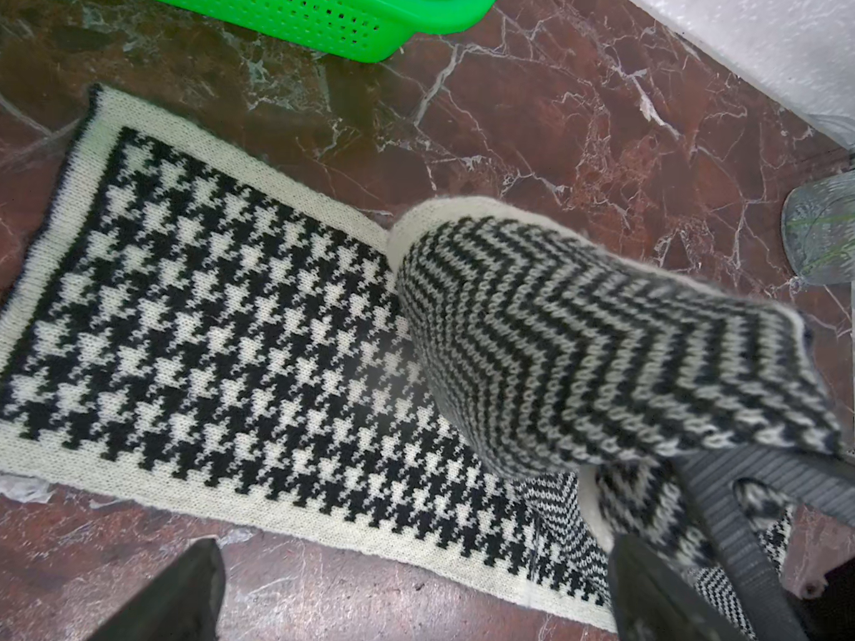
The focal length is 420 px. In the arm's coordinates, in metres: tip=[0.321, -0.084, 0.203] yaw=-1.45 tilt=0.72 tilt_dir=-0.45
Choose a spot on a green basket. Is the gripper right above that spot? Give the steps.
Green basket: at (344, 1)
Where the gripper would land: (286, 441)
Offset right in the picture: about 0.006 m
Offset up in the picture: about 0.210 m
Picture right, in the arm's axes = (cos(yaw), sin(yaw)) = (cos(-1.45), sin(-1.45)) = (0.121, -0.993)
Picture up, in the arm's axes = (-sin(yaw), cos(yaw)) = (0.993, 0.121)
Move = offset right * picture right + offset up * picture up = 0.006 * (0.121, -0.993) + 0.210 * (0.993, 0.121) = (0.209, 0.019) m
Target = tip + move = (0.321, -0.084) + (0.209, 0.019) = (0.530, -0.065) m
Distance to move = sqrt(0.209^2 + 0.019^2) = 0.210 m
Lined up (within 0.02 m)? 0.210 >= 0.02, so no
